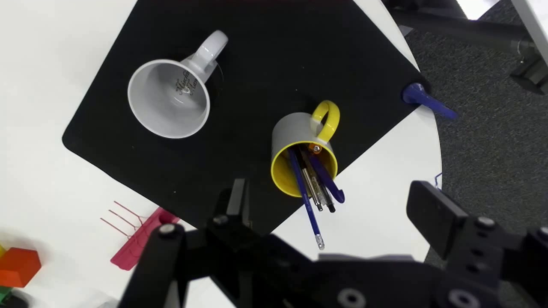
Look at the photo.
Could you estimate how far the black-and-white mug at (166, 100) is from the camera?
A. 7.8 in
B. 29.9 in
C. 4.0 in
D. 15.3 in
D
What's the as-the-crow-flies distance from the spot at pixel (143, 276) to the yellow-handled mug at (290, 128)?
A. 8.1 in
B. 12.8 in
B
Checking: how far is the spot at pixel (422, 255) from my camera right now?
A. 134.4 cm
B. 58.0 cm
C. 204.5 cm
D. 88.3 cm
B
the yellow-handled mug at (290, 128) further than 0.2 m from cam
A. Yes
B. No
A
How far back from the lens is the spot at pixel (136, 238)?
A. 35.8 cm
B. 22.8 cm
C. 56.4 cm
C
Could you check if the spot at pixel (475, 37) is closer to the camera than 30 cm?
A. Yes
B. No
B
